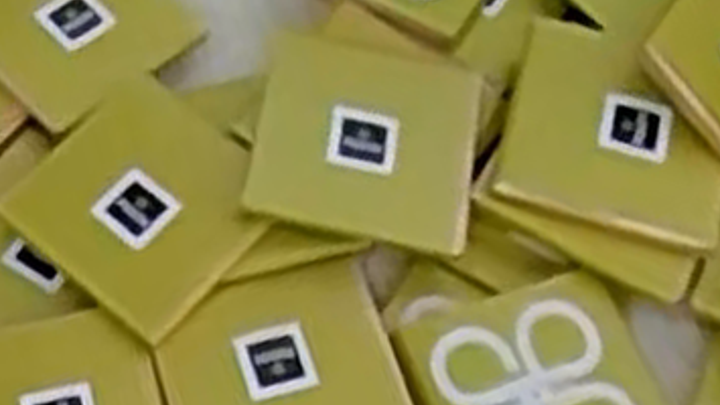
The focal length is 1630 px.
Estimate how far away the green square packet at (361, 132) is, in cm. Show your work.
Edges: (257, 121), (473, 165)
Real size ≈ 3.7 cm
Size in the image = √((473 - 257)² + (165 - 121)²) = 220 px
Distance from the camera = focal length × real size / size in the image = 1630 × 3.7 / 220 = 27.4 cm
